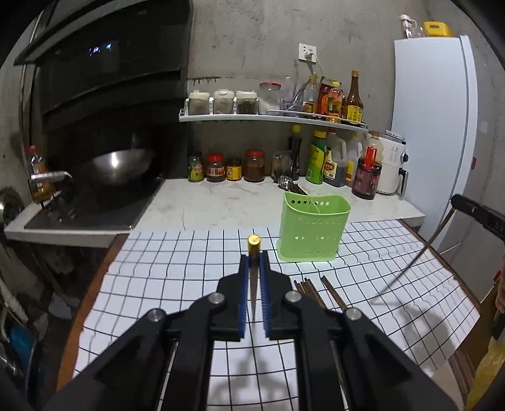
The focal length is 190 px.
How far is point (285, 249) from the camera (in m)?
0.415
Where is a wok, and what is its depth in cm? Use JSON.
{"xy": [98, 168], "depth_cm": 58.0}
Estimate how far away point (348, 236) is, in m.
0.512
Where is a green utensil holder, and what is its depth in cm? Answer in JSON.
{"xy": [312, 223], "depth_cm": 37.2}
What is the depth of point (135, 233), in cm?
47.9
